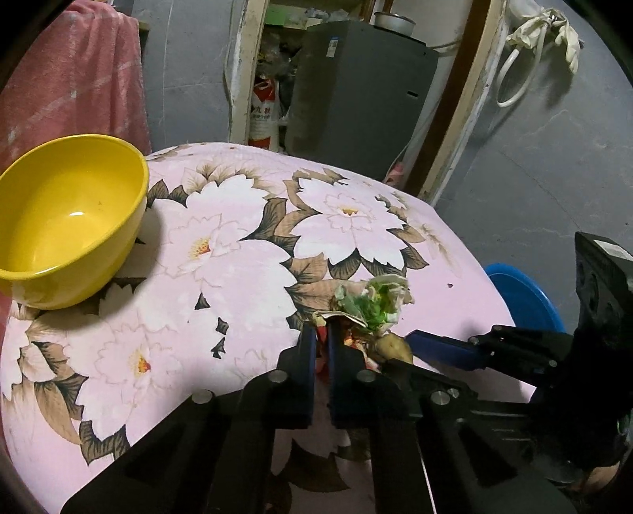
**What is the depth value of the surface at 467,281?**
I'd estimate 207 mm.

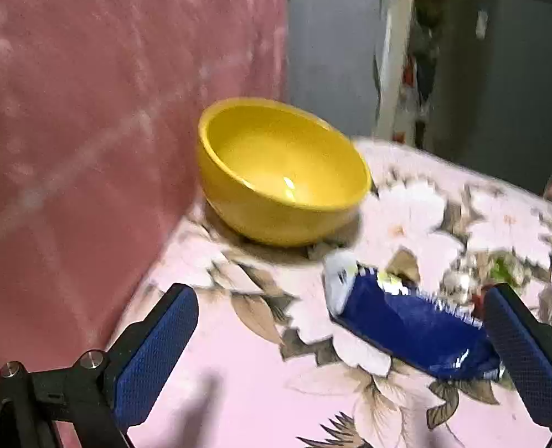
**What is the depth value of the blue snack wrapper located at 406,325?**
I'd estimate 184 mm.

